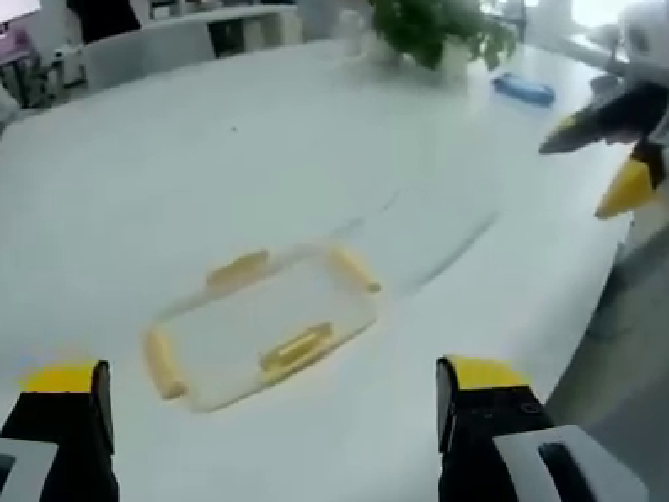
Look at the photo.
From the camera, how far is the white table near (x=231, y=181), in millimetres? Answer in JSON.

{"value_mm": 454}

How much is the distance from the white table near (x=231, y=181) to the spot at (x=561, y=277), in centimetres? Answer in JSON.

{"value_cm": 42.6}

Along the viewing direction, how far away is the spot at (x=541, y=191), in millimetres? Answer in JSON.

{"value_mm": 457}

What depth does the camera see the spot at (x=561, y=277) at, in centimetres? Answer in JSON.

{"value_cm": 33.8}

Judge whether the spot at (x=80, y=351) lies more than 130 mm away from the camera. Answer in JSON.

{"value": true}

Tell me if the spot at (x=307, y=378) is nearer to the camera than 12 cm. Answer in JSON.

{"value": false}

